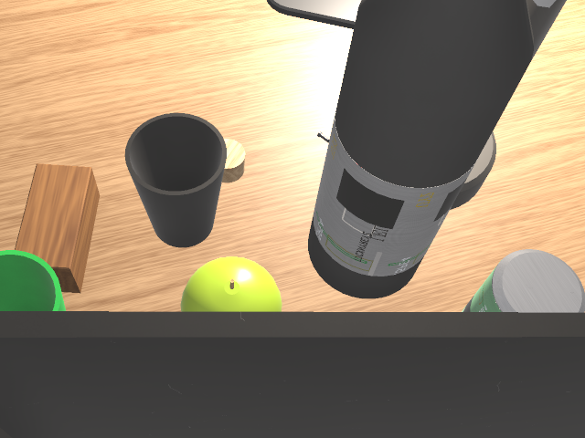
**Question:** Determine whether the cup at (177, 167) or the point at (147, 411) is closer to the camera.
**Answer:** The point at (147, 411) is closer to the camera.

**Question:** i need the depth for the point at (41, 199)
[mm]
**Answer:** I'd say 492 mm.

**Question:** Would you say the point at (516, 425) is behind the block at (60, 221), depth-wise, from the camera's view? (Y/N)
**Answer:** N

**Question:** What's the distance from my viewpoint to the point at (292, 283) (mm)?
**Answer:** About 521 mm.

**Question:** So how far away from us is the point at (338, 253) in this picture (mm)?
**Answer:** It's 477 mm away.

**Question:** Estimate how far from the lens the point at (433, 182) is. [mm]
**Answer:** It's about 382 mm away.

